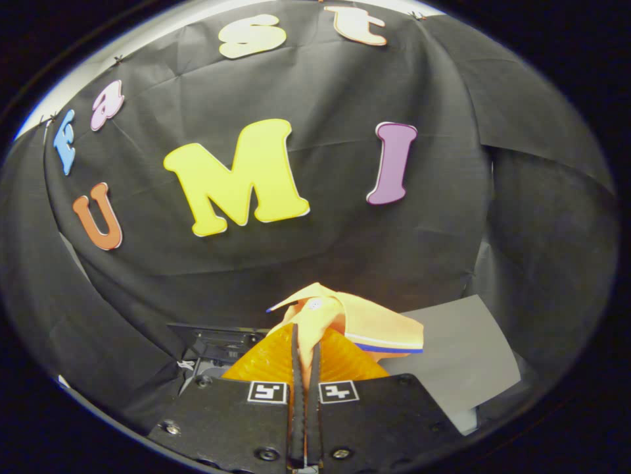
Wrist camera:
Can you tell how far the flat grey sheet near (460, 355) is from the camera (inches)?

Depth: 9.4 in.

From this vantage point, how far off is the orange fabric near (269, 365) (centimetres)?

Estimated at 8.2 cm.

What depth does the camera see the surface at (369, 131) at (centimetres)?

Its depth is about 48.1 cm.

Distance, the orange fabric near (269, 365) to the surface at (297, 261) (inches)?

~23.4 in

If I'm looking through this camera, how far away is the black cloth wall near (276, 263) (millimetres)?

It's roughly 672 mm from the lens.

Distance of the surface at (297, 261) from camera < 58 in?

Yes.

